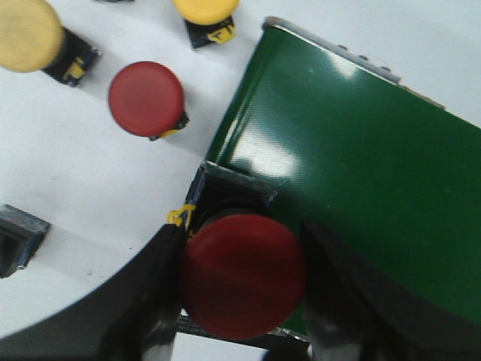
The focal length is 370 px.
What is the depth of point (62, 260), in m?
0.267
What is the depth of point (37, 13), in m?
0.180
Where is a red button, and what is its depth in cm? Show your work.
Pixel: (146, 93)
Edges: (108, 99), (183, 99)
Size in pixels = 183 − 108 = 75 px
Actual size ≈ 3.8 cm
Distance = focal length × actual size ÷ size in pixels = 370 × 3.8 ÷ 75 = 18.7 cm
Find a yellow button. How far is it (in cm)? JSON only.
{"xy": [31, 26], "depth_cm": 18.1}
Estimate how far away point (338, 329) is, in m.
0.088
